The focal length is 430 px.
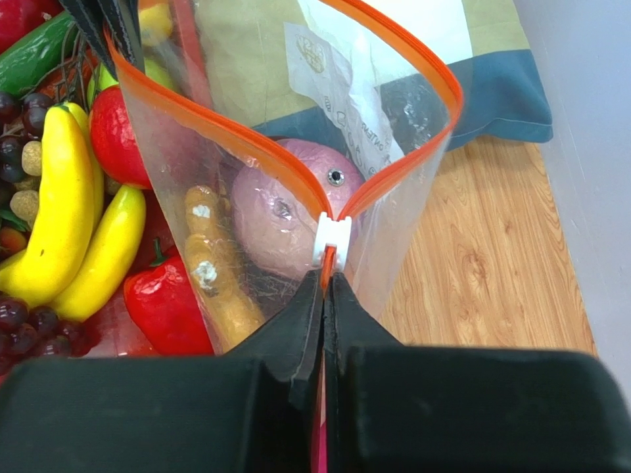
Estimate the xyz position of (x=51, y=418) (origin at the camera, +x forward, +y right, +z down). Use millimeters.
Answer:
(32, -20, 14)

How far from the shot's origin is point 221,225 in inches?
6.75

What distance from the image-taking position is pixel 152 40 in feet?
1.095

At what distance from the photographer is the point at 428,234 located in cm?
48.3

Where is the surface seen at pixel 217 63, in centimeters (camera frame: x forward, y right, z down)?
(33.8, -7.8, -13.8)

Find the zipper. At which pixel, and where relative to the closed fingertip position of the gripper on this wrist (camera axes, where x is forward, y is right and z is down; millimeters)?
(224, 133), offset (-10, -32, -51)

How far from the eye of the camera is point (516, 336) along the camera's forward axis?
50.1cm

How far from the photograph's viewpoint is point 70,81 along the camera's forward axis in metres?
0.328

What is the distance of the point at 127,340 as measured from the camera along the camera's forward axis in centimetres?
36.4

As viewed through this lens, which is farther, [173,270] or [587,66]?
[587,66]

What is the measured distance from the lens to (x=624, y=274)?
19.13 inches

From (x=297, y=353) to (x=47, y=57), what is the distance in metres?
0.339

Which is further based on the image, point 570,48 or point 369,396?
point 570,48

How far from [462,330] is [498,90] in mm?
258

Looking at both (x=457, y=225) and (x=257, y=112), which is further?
(x=457, y=225)

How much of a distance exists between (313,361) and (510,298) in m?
0.489

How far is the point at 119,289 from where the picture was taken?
1.182 feet

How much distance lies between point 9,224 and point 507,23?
0.466m
